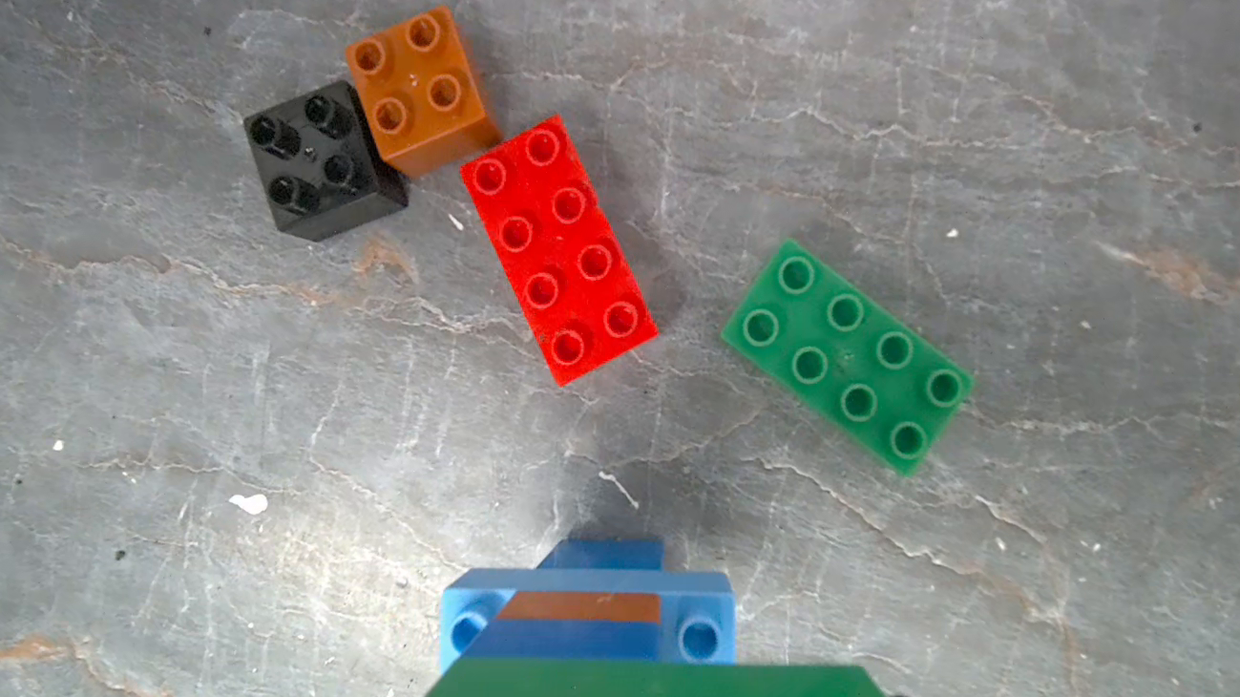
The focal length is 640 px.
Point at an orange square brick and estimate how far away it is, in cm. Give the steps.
Location: (433, 127)
Endpoints: (367, 116), (475, 74)
Span in pixels = √((475 - 367)² + (116 - 74)²) = 116 px
Real span ≈ 3.1 cm
Distance from the camera = focal length × real span / span in pixels = 640 × 3.1 / 116 = 17.1 cm
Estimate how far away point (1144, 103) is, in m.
0.189
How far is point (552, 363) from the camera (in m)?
0.179
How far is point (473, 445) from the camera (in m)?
0.199
